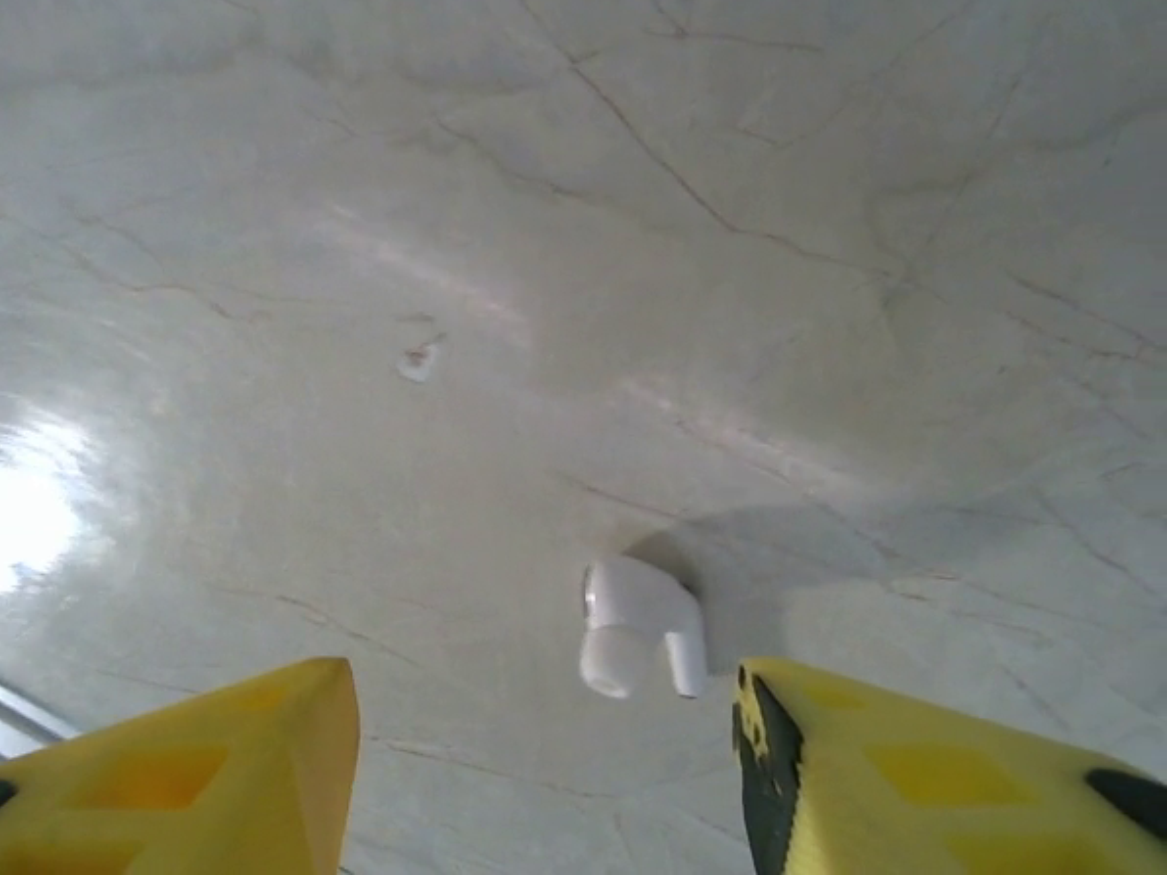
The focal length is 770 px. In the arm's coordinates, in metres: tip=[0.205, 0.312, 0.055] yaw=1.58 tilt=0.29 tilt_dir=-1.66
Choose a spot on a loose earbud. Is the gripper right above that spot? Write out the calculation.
Loose earbud: pixel (643, 625)
Spot straight below the gripper: (614, 508)
Gap right in the picture ≈ 0.007 m
Gap up in the picture ≈ -0.015 m
Picture right, in the arm's axes = (cos(yaw), sin(yaw)) = (cos(1.58), sin(1.58)) = (-0.009, 1.000)
Picture up, in the arm's axes = (-sin(yaw), cos(yaw)) = (-1.000, -0.009)
Move = gap right · picture right + gap up · picture up = 0.007 · (-0.009, 1.000) + (-0.015) · (-1.000, -0.009) = (0.015, 0.007) m
New position = tip + move = (0.205, 0.312) + (0.015, 0.007) = (0.220, 0.319) m
Distance to move = √(0.015² + 0.007²) = 0.017 m
Lined up (within 0.02 m)? 0.017 < 0.02, so yes
